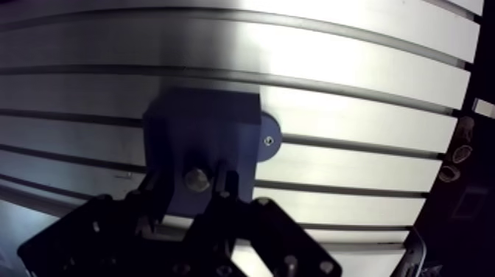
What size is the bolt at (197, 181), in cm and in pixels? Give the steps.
True size ≈ 1.6 cm
Endpoints: (189, 171), (204, 190)
Apparent size = sqrt((204 - 189)^2 + (190 - 171)^2) = 24 px
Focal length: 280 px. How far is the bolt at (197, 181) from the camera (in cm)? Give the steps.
Distance from the camera = focal length * true size / apparent size = 280 * 1.6 / 24 = 18.7 cm
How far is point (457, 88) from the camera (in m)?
0.214
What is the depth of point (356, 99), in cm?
22.7
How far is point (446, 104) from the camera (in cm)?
22.2
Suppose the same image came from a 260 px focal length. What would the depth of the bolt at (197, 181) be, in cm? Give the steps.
Distance from the camera = focal length * true size / apparent size = 260 * 1.6 / 24 = 17.3 cm
